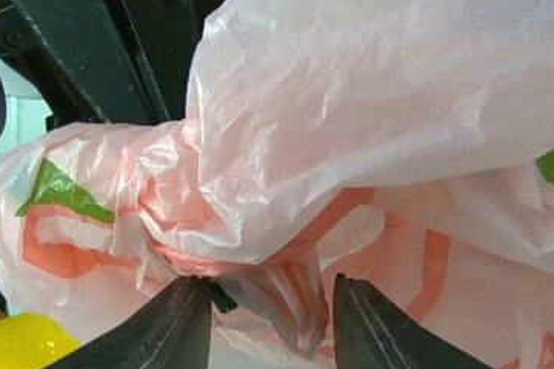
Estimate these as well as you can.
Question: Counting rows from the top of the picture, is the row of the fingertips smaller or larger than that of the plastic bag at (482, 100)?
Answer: The row number is larger for the fingertips.

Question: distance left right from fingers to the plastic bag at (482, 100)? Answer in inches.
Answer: My estimate is 1.4 in to the right.

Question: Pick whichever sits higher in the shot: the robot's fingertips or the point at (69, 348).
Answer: The robot's fingertips are higher in the shot.

